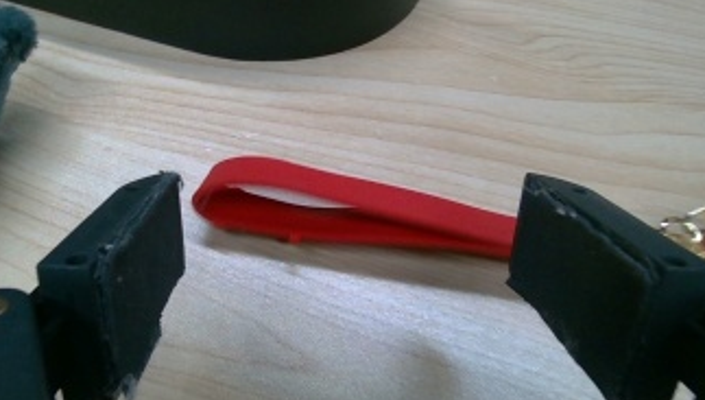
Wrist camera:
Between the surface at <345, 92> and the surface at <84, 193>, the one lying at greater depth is the surface at <345, 92>.
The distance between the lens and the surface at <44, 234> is 12.5cm.
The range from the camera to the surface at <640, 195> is 16.3cm.
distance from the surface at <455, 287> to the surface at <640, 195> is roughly 7.5cm
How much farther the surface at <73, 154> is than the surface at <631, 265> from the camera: 7.1cm.
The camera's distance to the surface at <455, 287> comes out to 13.4cm.
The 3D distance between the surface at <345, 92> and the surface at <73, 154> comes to 9.4cm.
